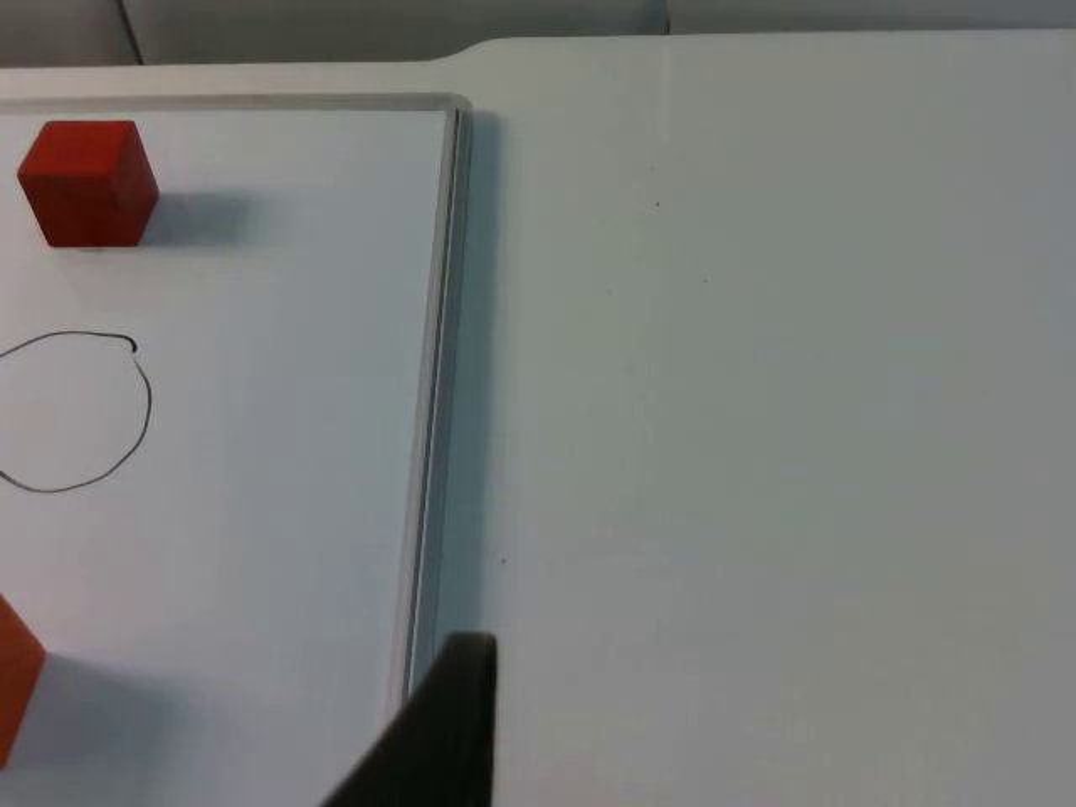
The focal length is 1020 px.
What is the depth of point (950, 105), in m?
0.663
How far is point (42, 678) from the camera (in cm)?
41.0
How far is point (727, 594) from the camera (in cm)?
43.2
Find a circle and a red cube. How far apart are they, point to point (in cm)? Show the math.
Circle: at (68, 412), depth: about 49.8 cm
Red cube: at (89, 184), depth: about 54.4 cm
Gap across the image: about 12.2 cm
Depth gap = 54.4 - 49.8 = 4.6 cm
Total distance = sqrt(gap across the image^2 + depth gap^2) = sqrt(12.2^2 + 4.6^2) = 13.0 cm
